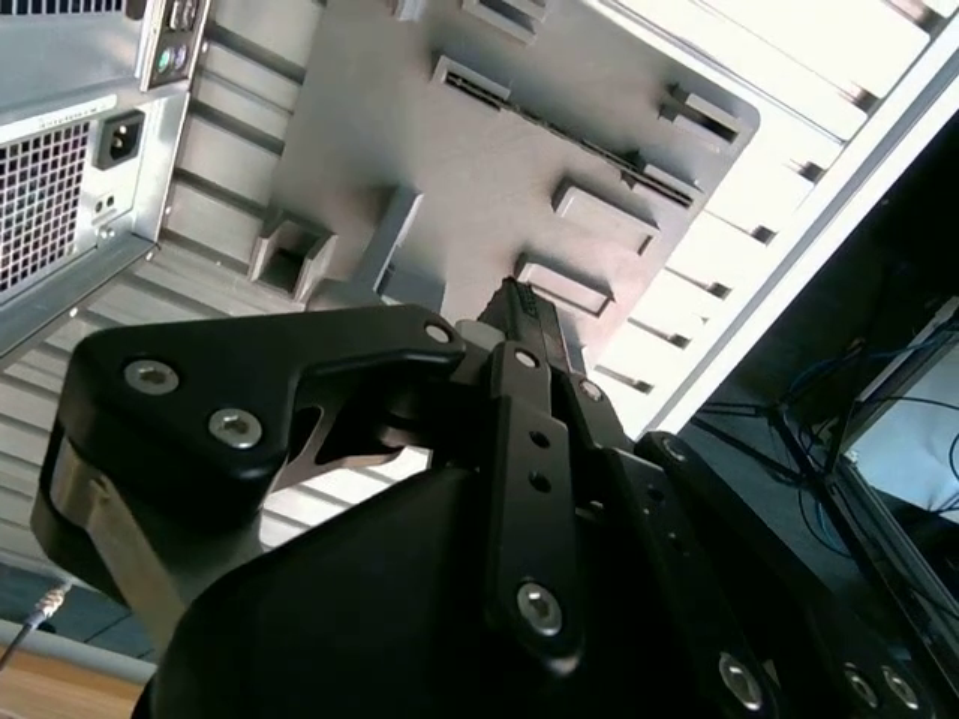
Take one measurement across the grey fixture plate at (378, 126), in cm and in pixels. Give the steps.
Real span ≈ 21.5 cm
Edge pixels: (305, 85), (689, 222)
Span in the image = sqrt((689 - 305)^2 + (222 - 85)^2) = 408 px
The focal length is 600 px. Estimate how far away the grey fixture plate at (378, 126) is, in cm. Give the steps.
Depth = focal length * real span / span in the image = 600 * 21.5 / 408 = 31.6 cm
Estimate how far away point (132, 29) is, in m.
0.23
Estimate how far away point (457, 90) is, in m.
0.27
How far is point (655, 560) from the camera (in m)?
0.08
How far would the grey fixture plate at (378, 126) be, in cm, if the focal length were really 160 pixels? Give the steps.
Depth = focal length * real span / span in the image = 160 * 21.5 / 408 = 8.4 cm
